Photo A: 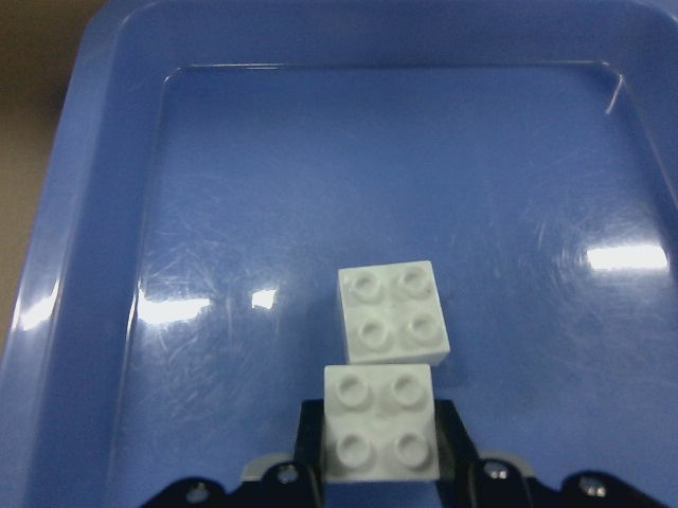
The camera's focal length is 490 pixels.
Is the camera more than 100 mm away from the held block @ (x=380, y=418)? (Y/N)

Y.

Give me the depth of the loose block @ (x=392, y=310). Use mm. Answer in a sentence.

I'd estimate 160 mm.

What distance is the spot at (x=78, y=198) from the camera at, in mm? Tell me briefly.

163 mm, roughly.

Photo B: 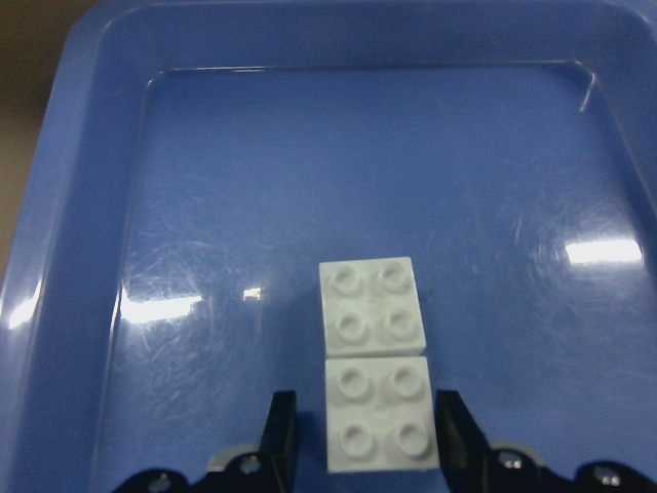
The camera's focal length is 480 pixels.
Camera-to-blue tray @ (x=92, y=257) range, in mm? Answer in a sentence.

I'd estimate 169 mm.

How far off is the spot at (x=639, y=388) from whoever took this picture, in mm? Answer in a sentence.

The spot at (x=639, y=388) sits about 166 mm away.

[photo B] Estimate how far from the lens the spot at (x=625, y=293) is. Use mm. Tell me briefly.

183 mm, roughly.

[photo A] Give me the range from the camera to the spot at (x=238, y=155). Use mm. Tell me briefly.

Around 210 mm.

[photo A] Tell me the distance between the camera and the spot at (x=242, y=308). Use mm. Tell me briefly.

179 mm, roughly.

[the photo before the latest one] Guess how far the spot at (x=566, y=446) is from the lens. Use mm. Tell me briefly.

Maybe 161 mm.

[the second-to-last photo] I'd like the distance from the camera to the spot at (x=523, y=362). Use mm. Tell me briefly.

Around 173 mm.

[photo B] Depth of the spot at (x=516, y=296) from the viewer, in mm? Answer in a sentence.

The depth is 181 mm.

